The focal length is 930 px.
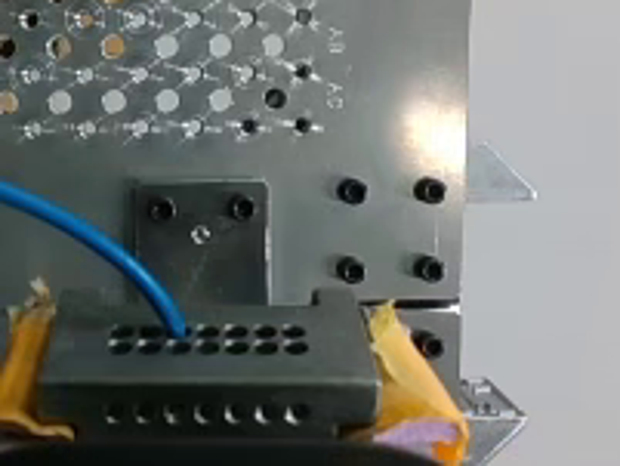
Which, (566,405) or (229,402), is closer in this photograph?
(229,402)

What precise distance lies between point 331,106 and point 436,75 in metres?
0.04

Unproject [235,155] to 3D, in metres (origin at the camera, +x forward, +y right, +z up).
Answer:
(0.347, -0.028, 0.029)

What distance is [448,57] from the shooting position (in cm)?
35.4

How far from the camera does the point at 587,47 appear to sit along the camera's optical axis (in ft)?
1.25

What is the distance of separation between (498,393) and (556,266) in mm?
60

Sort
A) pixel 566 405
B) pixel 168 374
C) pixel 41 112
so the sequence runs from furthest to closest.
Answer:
pixel 566 405
pixel 41 112
pixel 168 374

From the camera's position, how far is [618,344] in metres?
0.41

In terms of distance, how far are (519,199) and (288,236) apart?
97 millimetres

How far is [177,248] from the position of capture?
0.34 metres

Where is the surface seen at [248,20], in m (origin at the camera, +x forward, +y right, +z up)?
(0.341, -0.023, 0.079)

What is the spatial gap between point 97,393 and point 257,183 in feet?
0.79

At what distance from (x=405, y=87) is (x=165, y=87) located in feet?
0.29

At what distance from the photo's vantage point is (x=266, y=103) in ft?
1.15

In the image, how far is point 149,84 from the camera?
0.34m

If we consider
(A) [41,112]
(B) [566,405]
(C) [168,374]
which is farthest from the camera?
(B) [566,405]

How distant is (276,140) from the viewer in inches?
13.72

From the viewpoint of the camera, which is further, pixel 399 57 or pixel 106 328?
pixel 399 57

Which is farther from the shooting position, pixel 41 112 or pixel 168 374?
pixel 41 112

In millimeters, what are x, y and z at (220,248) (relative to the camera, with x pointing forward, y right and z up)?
(347, -33, -6)

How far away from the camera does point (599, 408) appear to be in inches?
16.61

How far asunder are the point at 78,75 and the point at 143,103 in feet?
0.09

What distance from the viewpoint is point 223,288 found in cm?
34.9
